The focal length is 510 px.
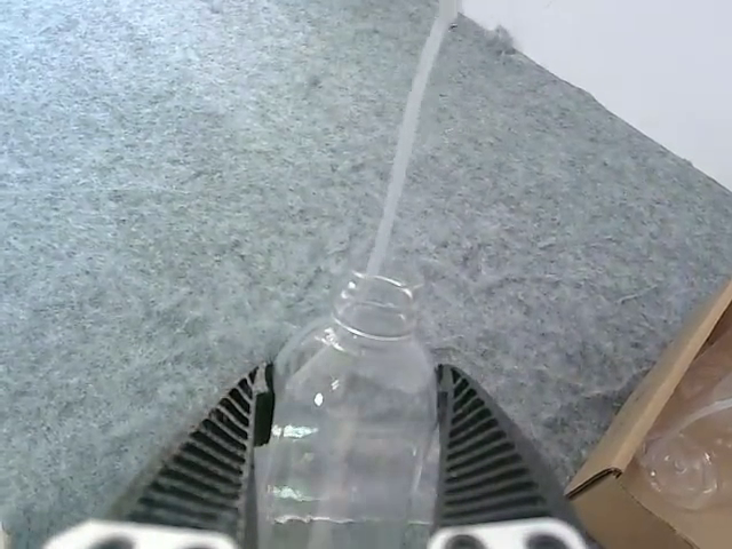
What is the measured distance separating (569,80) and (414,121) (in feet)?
0.61

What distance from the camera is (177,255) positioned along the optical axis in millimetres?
299

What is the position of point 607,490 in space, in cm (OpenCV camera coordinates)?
(9.2, 8.6, 20.7)

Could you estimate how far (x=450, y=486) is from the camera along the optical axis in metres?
0.09

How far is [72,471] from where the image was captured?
8.80 inches

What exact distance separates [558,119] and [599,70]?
0.241 ft

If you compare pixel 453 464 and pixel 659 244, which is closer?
pixel 453 464

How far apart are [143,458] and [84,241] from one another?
0.444 ft

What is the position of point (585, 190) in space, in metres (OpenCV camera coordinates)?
(0.156, -0.064, 0.388)

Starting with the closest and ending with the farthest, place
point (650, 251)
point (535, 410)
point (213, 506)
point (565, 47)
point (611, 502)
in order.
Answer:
point (213, 506), point (611, 502), point (535, 410), point (650, 251), point (565, 47)

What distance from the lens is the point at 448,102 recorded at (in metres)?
0.43

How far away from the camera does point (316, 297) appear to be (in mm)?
294

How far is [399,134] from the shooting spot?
1.293 feet

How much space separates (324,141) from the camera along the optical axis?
14.86 inches

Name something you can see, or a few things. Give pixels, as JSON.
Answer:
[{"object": "clear bottle", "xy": [345, 423]}]

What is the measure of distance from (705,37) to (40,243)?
47.8cm

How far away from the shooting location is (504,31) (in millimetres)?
517

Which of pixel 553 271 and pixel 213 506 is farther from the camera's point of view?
pixel 553 271
